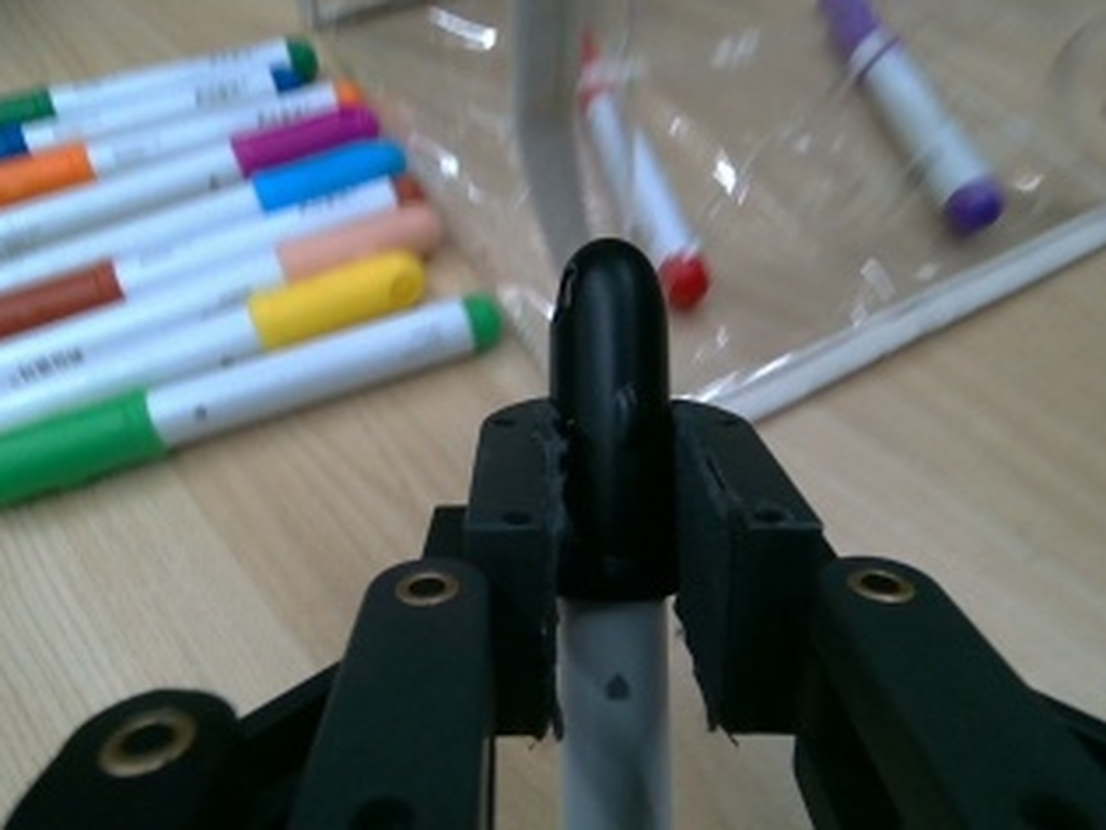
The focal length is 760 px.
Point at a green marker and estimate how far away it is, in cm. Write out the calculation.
Pixel: (47, 457)
Edge pixels: (212, 371), (231, 428)
Apparent span = √((231 − 212)² + (428 − 371)²) = 60 px
Real span ≈ 1.5 cm
Distance from the camera = focal length × real span / apparent span = 760 × 1.5 / 60 = 19.0 cm
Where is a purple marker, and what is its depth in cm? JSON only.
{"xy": [1, 232], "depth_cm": 21.9}
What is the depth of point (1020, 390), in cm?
19.9
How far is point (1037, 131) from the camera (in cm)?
26.3
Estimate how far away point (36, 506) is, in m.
0.182
